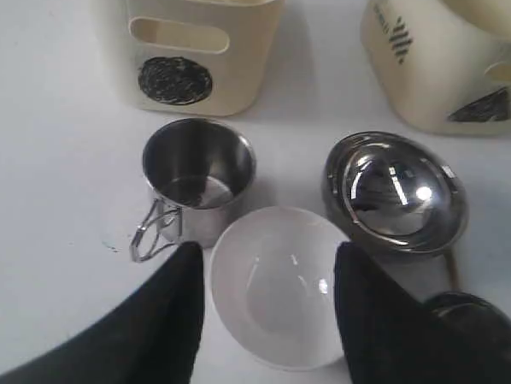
The gripper's vertical error to the circle bin near (x=185, y=38), expressed in its own frame, is 3.6 cm up.
The sideways correction needed to align the end effector with the white bowl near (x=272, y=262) is 0.5 cm to the right.
Compared with the jaws, the circle bin near (x=185, y=38) is off to the left.
To be level with the circle bin near (x=185, y=38), the gripper must still advance 36.2 cm.
